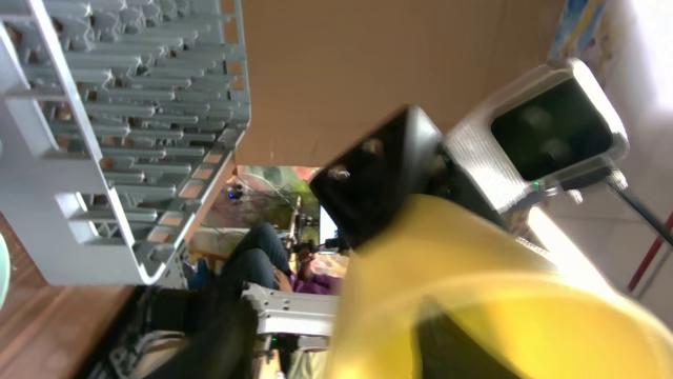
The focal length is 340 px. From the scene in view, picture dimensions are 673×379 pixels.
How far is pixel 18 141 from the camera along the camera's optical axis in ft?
0.863

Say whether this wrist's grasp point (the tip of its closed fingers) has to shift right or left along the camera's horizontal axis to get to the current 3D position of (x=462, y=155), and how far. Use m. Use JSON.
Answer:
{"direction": "right", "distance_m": 0.069}

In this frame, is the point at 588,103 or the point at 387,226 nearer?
the point at 387,226

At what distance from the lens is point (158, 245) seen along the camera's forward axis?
0.371m

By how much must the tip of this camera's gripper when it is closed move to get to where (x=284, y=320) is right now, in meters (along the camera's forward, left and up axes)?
(0.387, 0.074, -0.150)

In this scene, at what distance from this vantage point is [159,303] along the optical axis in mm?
501

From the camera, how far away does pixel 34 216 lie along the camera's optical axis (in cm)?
30.5

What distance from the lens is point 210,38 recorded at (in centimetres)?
63.1

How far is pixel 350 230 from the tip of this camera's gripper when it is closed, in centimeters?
3.4

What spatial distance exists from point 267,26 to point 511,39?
0.577 meters

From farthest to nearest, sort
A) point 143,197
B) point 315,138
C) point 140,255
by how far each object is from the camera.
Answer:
point 315,138
point 143,197
point 140,255

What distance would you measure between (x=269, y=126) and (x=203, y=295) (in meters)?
0.522

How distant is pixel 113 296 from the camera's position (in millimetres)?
460

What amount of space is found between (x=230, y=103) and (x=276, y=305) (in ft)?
1.435

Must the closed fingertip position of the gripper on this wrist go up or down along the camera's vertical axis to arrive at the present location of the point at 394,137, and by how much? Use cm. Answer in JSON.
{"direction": "up", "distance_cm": 5.7}

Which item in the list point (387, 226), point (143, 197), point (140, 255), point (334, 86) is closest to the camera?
point (387, 226)

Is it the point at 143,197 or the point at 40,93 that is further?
the point at 143,197

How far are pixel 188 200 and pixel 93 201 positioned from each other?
0.173m

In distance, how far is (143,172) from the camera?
0.453m

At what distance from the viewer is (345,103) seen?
0.882 meters

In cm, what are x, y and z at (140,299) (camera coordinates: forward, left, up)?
(49.7, 28.9, -15.9)

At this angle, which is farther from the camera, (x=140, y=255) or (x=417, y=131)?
(x=140, y=255)

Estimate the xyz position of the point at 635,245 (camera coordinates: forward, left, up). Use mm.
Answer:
(2058, -1821, -335)

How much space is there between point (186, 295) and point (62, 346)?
0.157 meters

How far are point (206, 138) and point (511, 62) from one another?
2.412 ft

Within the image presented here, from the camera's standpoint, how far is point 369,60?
2.709 ft

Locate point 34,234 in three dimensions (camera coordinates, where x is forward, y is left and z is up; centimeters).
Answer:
(31.7, 28.5, -4.1)
